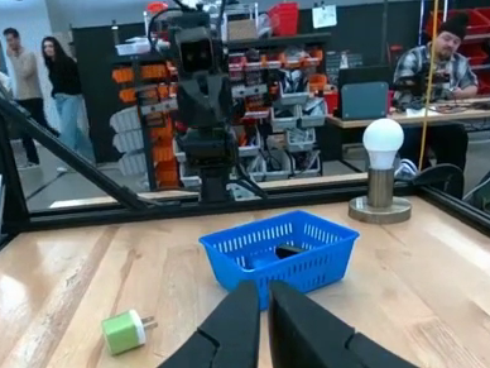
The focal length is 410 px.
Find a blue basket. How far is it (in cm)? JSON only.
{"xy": [239, 247], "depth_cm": 51.0}
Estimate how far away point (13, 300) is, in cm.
50.1
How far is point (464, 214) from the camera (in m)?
0.612
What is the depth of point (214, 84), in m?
0.520
